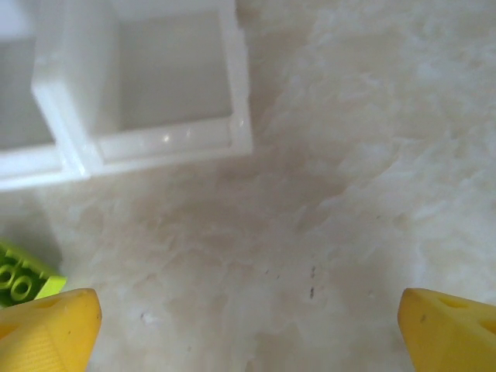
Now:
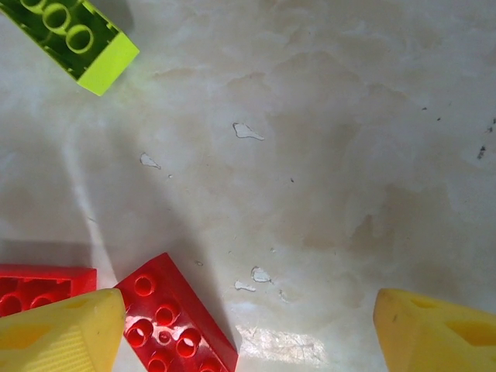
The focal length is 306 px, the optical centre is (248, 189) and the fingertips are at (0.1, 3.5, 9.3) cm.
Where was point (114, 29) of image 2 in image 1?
[45, 275]
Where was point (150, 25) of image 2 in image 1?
[74, 256]
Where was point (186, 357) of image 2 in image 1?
out of view
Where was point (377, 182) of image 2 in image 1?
[249, 334]
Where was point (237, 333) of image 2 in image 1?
out of view
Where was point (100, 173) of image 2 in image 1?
out of view
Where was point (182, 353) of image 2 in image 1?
out of view
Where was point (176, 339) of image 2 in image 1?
out of view
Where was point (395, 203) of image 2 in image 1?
[264, 346]
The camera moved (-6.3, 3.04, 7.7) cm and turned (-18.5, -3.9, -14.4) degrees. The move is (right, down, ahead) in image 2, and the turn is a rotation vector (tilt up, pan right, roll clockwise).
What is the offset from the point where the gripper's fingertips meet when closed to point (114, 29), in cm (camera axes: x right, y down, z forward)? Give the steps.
In image 1: (45, 275)
Lens distortion: small
Corrected for the turn = (45, 275) rotated by (18.5, 3.9, 14.4) degrees = (74, 126)
Shift in y = 126 - 29 = 97 px
Pixels from centre = 126 - 189 = -63 px
Depth = (focal length * move down - pixels from centre * move ahead) / shift = (306 * 3.04 - (-63) * 7.7) / 97 = (930.24 - (-485.1)) / 97 = 1415.34 / 97 = 14.6 cm
Right of the camera ≈ -6.5 cm
Down from the camera ≈ -7.8 cm
Offset = (right, down, depth) - fingertips = (-6.5, -7.8, 14.6) - (0.1, 3.5, 9.3) = (-6.6, -11.3, 5.3) cm
Is that point where the fingertips would close? no
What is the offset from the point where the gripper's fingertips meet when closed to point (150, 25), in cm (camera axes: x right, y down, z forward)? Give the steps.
In image 1: (74, 256)
Lens distortion: small
Corrected for the turn = (74, 256) rotated by (18.5, 3.9, 14.4) degrees = (101, 115)
Shift in y = 115 - 25 = 90 px
Pixels from centre = 115 - 189 = -74 px
Depth = (focal length * move down - pixels from centre * move ahead) / shift = (306 * 3.04 - (-74) * 7.7) / 90 = (930.24 - (-569.8)) / 90 = 1500.04 / 90 = 16.7 cm
Right of the camera ≈ -5.4 cm
Down from the camera ≈ -9.1 cm
Offset = (right, down, depth) - fingertips = (-5.4, -9.1, 16.7) - (0.1, 3.5, 9.3) = (-5.5, -12.6, 7.4) cm
Is that point where the fingertips would close? no
